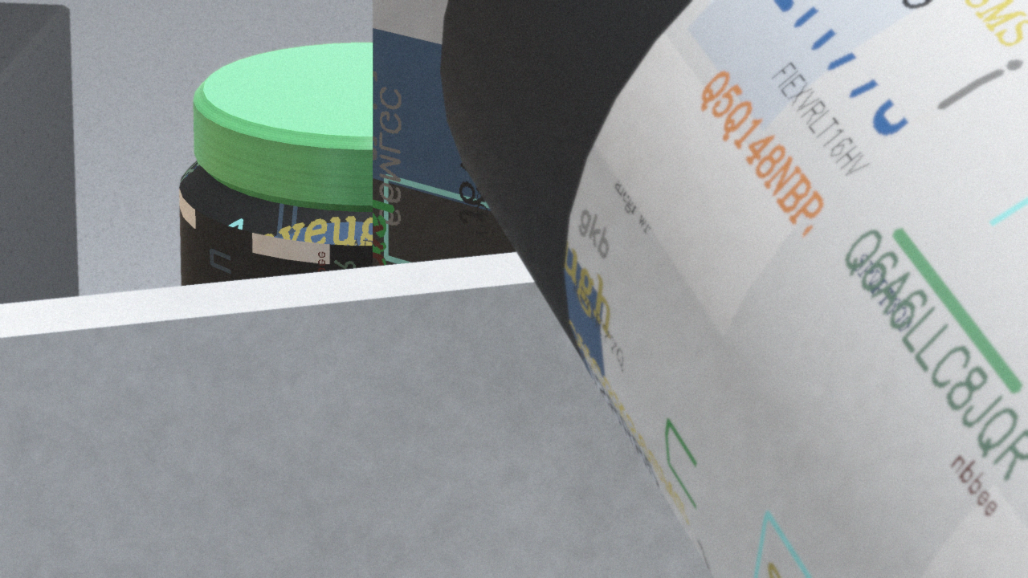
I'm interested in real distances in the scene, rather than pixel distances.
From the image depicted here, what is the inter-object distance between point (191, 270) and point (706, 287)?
1.015ft

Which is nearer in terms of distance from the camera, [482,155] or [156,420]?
[482,155]

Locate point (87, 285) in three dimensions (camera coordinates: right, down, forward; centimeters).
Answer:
(-46.4, -0.4, 334.3)

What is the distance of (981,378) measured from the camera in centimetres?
27.6

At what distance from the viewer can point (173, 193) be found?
365.1cm

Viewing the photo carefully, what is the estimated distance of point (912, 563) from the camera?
27.6 centimetres

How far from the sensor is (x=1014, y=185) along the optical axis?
285 millimetres

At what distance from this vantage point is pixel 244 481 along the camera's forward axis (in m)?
0.446

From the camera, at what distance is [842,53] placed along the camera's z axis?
0.305 metres

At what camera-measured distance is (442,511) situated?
458 mm

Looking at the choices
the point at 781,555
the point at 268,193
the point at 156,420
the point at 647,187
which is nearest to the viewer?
the point at 781,555

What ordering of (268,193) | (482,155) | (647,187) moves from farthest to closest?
(268,193), (482,155), (647,187)

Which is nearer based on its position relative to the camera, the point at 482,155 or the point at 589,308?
the point at 589,308

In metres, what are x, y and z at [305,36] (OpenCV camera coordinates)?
(-0.294, -0.356, 4.337)

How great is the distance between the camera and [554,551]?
1.533 ft

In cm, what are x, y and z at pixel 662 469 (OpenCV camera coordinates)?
(1.6, 1.9, 32.4)

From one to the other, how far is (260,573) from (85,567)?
1.04 inches

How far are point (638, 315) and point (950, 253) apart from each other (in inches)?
1.78

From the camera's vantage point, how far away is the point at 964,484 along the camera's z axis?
0.273m

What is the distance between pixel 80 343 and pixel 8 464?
0.066 feet

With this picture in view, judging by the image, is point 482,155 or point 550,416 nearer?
point 482,155

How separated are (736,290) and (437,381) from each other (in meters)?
0.152

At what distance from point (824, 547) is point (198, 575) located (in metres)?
0.178
